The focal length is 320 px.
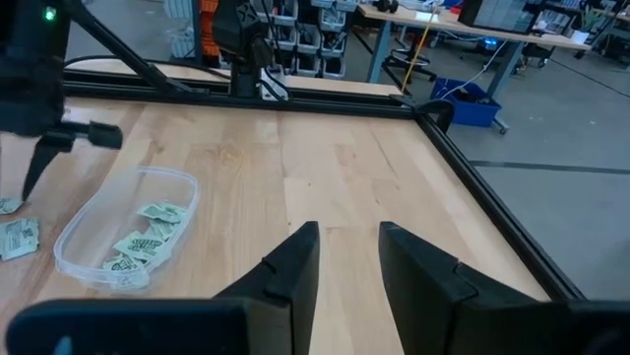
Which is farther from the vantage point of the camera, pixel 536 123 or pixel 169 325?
pixel 536 123

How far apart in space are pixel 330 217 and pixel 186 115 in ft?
1.059

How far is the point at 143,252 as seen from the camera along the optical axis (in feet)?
1.066

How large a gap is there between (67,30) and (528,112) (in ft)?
11.857

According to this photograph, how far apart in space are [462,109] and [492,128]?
1.254 feet

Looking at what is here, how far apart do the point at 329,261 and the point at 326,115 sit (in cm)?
35.0

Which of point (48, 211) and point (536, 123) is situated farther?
point (536, 123)

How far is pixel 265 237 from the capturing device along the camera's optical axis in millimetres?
373

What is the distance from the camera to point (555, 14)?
2314 mm

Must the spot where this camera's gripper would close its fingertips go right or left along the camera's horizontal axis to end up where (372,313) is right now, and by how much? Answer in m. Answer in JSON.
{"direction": "right", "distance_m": 0.046}

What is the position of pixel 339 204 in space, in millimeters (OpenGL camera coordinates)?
(31, -34, -438)

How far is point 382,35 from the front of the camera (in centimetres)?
229.9

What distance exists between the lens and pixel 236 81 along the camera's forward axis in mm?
586

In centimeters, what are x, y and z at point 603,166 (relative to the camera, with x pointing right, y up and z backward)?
(222.3, 10.5, -244.3)

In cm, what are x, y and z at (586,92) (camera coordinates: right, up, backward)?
(330.4, 107.0, -386.8)

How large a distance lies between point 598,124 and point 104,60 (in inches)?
158.71

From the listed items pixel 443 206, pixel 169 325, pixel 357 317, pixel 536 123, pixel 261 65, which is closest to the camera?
pixel 169 325

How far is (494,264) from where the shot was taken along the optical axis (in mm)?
393

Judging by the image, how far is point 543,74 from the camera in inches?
165.71

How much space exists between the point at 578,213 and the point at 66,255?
245.5 cm

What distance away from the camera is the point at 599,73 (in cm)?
470.0

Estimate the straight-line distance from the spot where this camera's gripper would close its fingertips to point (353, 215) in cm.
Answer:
31.9

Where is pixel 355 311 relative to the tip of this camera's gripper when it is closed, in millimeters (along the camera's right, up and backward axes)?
(29, -112, -209)

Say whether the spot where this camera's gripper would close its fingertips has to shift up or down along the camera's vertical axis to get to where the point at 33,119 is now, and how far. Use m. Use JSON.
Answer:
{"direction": "up", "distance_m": 0.072}

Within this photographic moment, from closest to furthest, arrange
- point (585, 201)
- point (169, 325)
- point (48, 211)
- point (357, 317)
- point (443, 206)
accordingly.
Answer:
point (169, 325), point (357, 317), point (48, 211), point (443, 206), point (585, 201)

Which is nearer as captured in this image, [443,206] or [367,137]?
[443,206]

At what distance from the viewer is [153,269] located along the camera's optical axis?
31.7cm
